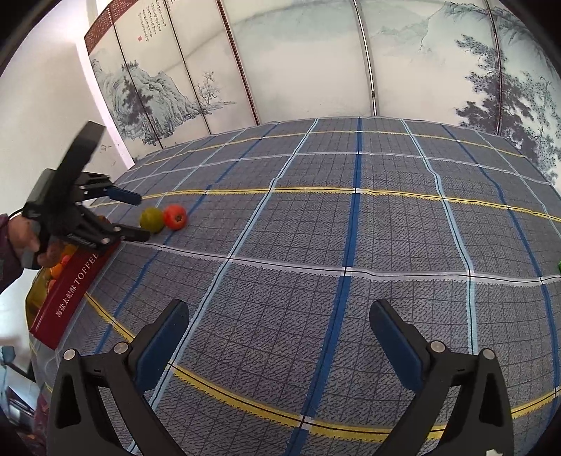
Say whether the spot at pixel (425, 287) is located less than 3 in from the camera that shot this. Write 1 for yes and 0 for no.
0
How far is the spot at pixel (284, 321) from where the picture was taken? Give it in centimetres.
13.9 cm
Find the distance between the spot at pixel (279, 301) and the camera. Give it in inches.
5.9 in
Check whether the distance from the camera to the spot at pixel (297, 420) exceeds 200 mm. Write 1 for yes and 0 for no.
0
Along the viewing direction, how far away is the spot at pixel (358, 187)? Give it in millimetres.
227 mm
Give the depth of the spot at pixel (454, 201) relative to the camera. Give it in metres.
0.175 m
